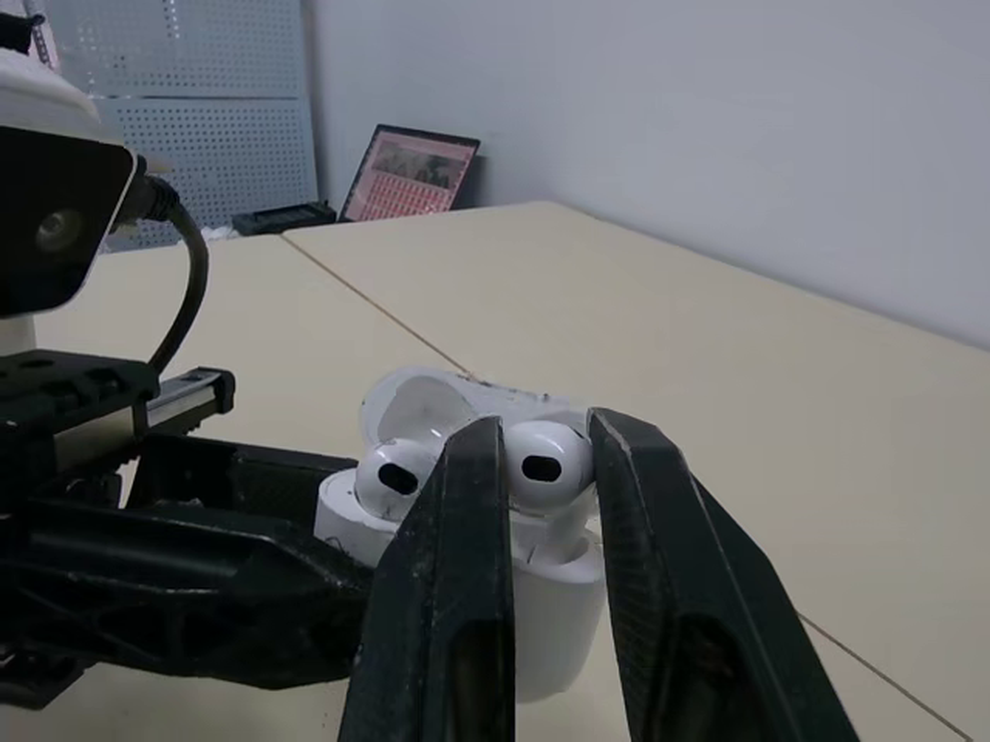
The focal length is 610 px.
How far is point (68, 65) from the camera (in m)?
1.011
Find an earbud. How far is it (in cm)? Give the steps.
Position in the image: (393, 470)
Endpoints: (368, 512), (411, 440)
Span in pixels = √((411 - 368)² + (512 - 440)²) = 84 px
Real span ≈ 1.4 cm
Depth = focal length × real span / span in pixels = 610 × 1.4 / 84 = 10.2 cm
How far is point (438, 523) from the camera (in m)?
0.069
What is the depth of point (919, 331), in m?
0.564
